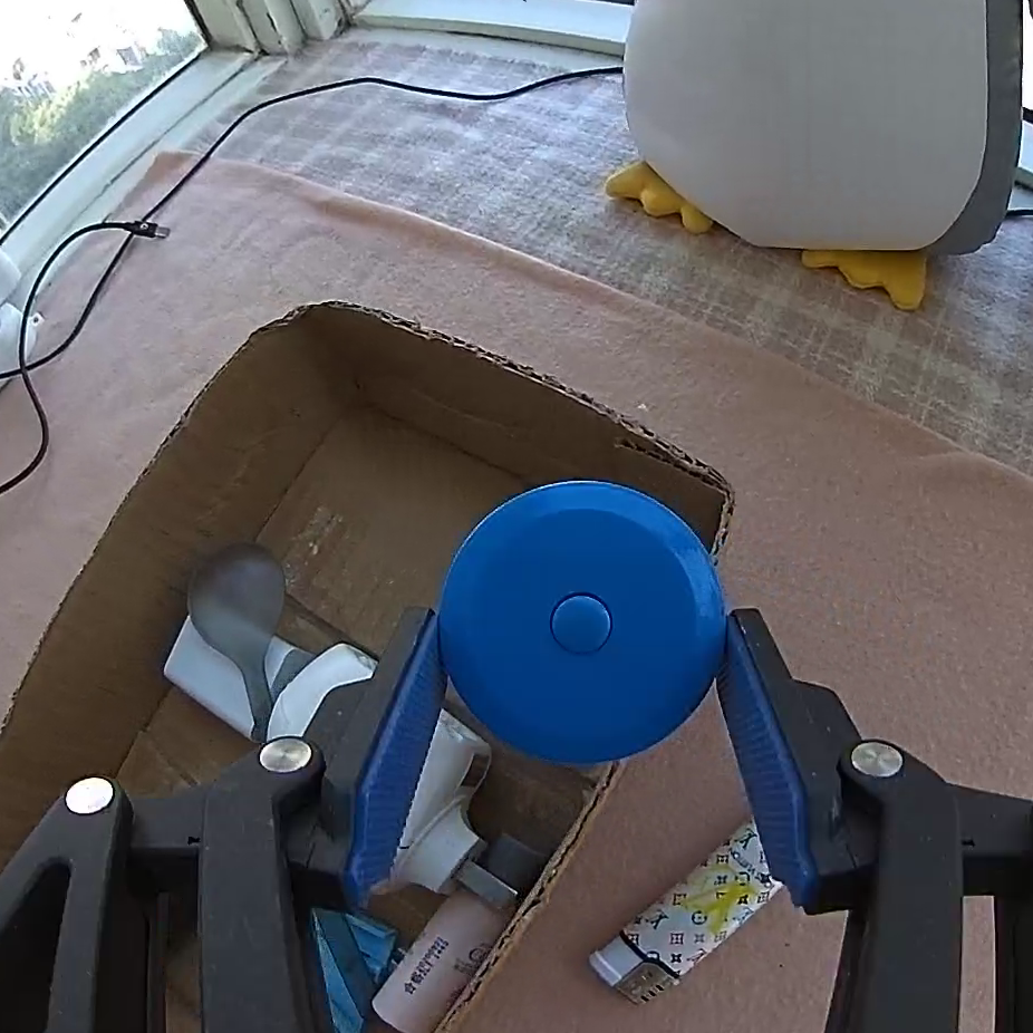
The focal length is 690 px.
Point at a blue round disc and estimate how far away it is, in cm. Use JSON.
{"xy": [578, 606], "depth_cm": 11.1}
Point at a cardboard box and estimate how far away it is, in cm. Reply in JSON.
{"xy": [355, 440], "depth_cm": 25.6}
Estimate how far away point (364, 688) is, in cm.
9.3
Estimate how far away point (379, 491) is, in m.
0.244
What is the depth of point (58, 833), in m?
0.054
